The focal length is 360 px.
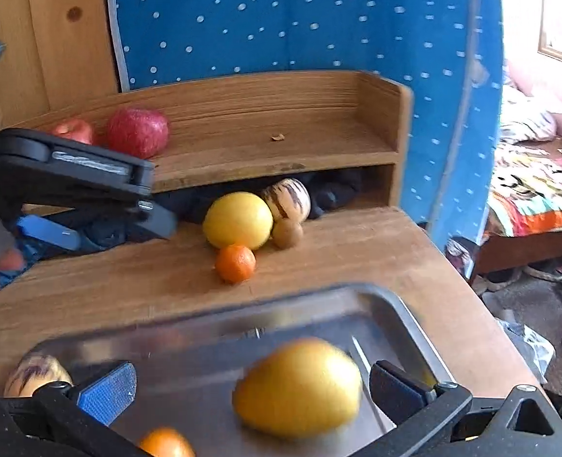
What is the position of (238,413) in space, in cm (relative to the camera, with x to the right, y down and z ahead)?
(-2.3, 10.6, 18.9)

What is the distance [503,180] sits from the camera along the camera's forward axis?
119.1cm

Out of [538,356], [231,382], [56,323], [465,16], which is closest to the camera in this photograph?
[231,382]

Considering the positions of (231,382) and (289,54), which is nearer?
(231,382)

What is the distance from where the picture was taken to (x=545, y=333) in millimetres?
1109

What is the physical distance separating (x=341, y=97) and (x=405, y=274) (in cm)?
24.1

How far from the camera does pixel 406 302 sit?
0.931 feet

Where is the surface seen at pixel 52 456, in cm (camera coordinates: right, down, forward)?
(-4.1, 4.0, 4.6)

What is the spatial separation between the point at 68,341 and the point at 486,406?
27.0 centimetres

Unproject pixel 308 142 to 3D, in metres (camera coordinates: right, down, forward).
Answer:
(0.031, -0.095, 0.391)

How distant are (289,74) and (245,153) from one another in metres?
0.12

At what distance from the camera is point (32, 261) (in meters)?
0.33

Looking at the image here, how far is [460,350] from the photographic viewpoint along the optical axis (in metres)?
0.24

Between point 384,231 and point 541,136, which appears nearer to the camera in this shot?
point 384,231

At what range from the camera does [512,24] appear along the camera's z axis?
6.529ft

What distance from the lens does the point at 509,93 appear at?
72.92 inches

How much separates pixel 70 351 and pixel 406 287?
0.28 metres

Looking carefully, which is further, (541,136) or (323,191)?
(541,136)

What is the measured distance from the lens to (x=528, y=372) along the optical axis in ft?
0.70

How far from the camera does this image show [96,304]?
28.6cm

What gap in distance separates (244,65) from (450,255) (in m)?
0.43

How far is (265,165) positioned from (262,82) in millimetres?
124

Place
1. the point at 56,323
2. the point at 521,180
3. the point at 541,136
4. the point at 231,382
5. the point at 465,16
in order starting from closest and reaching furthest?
the point at 231,382 < the point at 56,323 < the point at 465,16 < the point at 521,180 < the point at 541,136
